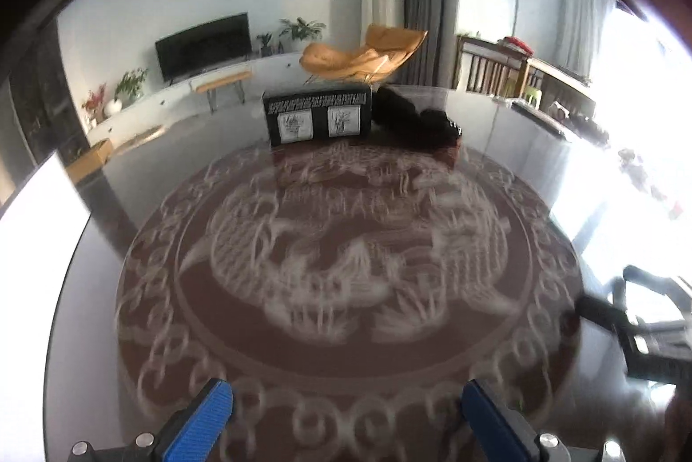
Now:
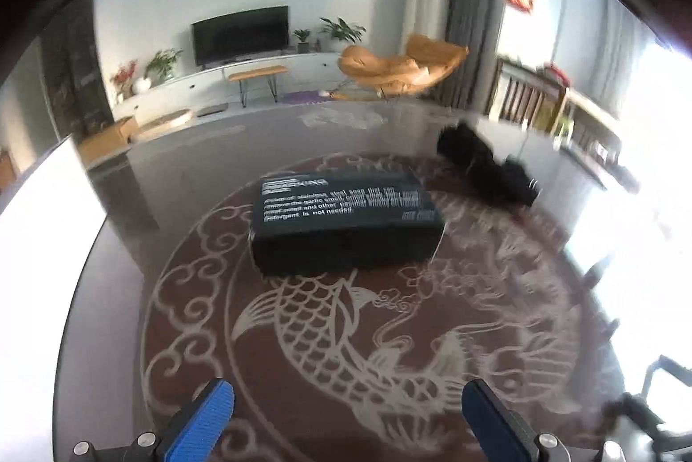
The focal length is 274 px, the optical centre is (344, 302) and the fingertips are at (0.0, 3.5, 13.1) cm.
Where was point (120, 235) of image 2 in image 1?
[100, 228]
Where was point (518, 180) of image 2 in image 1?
[438, 125]
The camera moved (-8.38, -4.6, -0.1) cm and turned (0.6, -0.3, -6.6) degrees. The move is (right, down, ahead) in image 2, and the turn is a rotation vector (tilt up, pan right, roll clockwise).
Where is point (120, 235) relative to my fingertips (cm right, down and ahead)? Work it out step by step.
Same point in image 1: (100, 228)
Lens distortion: too large to triangulate
Depth by eye: about 18.2 cm
Right of the camera: about -20.4 cm
Down from the camera: about -6.0 cm
Offset = (right, down, depth) - fingertips = (-20.4, -6.0, 18.2) - (0.0, 3.5, 13.1) = (-20.4, -9.5, 5.1) cm
Between the fingers? no
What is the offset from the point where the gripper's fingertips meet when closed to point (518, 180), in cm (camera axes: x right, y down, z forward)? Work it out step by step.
Same point in image 1: (438, 125)
Lens distortion: too large to triangulate
Depth by eye: about 20.7 cm
Right of the camera: about 16.9 cm
Down from the camera: about -11.8 cm
Offset = (right, down, depth) - fingertips = (16.9, -11.8, 20.7) - (0.0, 3.5, 13.1) = (16.9, -15.3, 7.6) cm
Between the fingers? no
